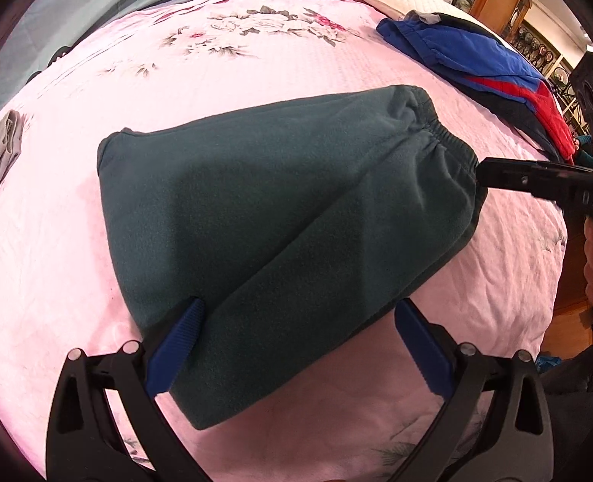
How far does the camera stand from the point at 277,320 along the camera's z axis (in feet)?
0.32

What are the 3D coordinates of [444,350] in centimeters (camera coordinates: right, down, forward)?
(5.2, 3.9, 6.4)

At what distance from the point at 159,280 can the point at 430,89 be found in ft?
1.33

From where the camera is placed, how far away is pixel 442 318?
0.13m

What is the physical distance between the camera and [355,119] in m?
0.13

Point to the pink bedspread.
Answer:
[89, 257]

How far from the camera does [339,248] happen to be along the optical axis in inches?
4.35

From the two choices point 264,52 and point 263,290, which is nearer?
point 263,290

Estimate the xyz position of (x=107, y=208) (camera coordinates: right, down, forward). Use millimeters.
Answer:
(-110, -17, 102)

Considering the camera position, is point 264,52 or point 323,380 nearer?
point 323,380

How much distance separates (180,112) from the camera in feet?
0.54

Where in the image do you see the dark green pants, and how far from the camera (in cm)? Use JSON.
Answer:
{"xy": [284, 219], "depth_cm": 11.1}

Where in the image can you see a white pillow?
(405, 2)

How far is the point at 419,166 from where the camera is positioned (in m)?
0.13

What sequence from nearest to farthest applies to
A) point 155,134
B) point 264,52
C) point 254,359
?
point 254,359 → point 155,134 → point 264,52

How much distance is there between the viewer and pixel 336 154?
120 millimetres

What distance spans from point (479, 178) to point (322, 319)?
0.480 feet

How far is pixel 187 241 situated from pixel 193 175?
0.03 m

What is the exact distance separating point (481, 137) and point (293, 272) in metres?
0.34

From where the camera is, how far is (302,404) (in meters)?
0.10
